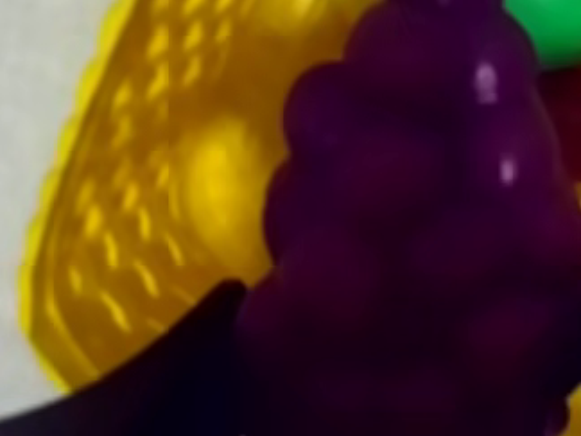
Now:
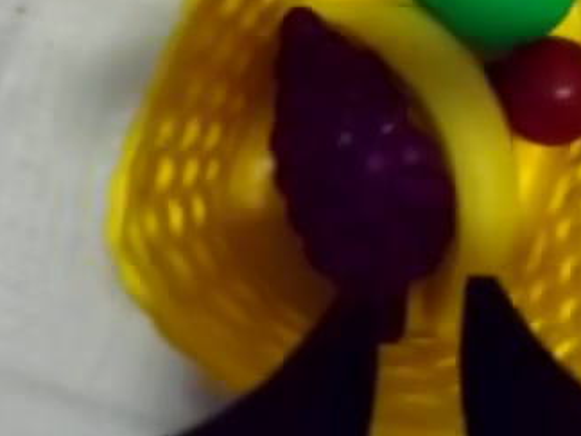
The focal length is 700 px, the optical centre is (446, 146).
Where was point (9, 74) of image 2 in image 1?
out of view
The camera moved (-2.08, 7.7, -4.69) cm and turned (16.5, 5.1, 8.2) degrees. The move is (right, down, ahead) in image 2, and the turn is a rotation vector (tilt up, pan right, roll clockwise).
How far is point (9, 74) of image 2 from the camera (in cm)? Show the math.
Match in image 1: out of view, so can't triangulate
Estimated depth ≈ 25.5 cm
